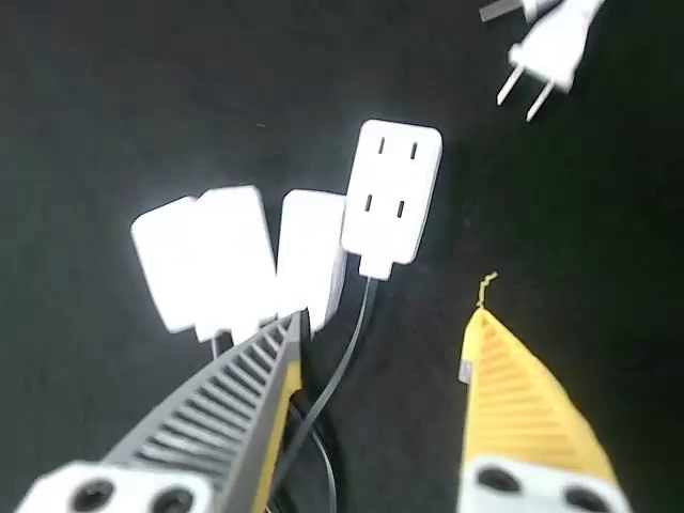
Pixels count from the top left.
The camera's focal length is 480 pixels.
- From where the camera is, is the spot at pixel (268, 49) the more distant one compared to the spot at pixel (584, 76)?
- yes
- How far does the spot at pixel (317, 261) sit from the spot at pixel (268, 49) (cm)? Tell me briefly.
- approx 10.3 cm
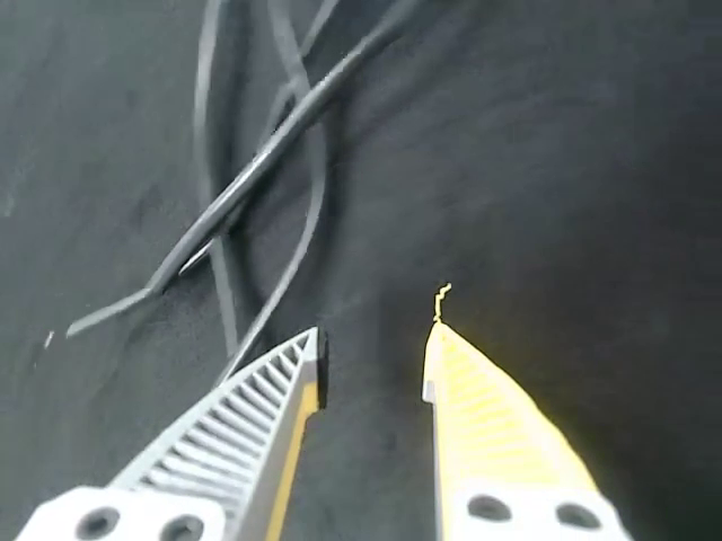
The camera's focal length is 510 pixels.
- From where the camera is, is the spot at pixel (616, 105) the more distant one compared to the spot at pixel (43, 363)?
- no
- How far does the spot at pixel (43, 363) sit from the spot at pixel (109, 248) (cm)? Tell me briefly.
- approx 4.7 cm
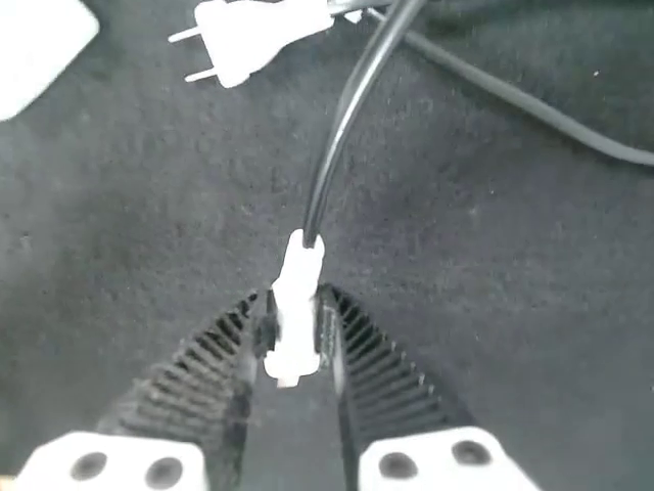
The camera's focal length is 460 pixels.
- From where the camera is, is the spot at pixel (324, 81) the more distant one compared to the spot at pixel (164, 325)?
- no
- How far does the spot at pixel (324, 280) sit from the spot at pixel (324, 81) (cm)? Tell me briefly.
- approx 7.4 cm
